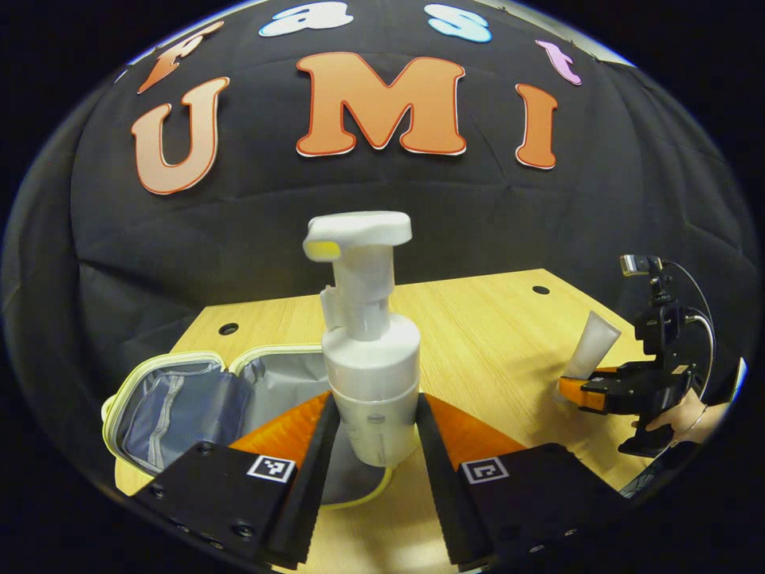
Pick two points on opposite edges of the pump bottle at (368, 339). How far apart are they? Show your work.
True size ≈ 4.3 cm
Endpoints: (321, 344), (420, 335)
Size in the image = sqrt((420 - 321)^2 + (344 - 335)^2) = 99 px
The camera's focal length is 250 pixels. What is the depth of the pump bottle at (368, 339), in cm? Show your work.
Distance = focal length * true size / size in the image = 250 * 4.3 / 99 = 10.9 cm
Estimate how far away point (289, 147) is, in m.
0.44
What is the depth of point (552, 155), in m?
0.51
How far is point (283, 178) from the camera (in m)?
0.48
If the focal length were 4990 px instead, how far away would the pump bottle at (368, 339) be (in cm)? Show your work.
Distance = focal length * true size / size in the image = 4990 * 4.3 / 99 = 216.7 cm
